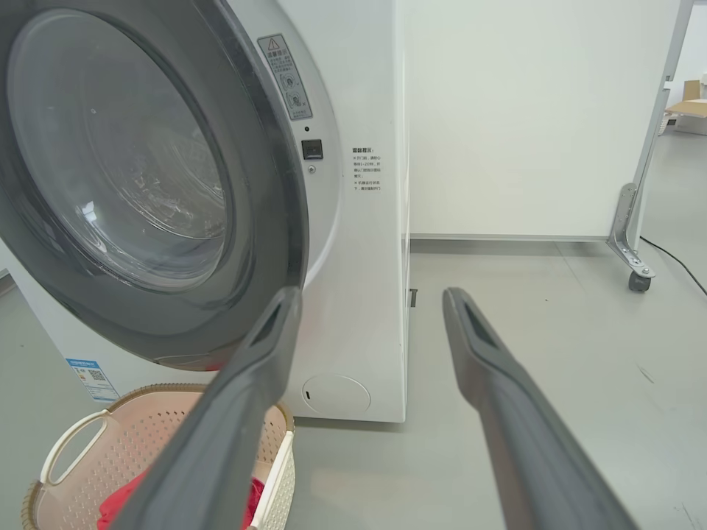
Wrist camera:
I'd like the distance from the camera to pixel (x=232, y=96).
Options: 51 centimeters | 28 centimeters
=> 28 centimeters
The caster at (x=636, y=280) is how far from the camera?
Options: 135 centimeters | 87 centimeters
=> 87 centimeters
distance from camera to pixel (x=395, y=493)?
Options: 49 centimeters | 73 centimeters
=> 49 centimeters
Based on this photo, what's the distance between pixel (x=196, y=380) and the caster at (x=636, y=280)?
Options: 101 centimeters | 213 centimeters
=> 101 centimeters
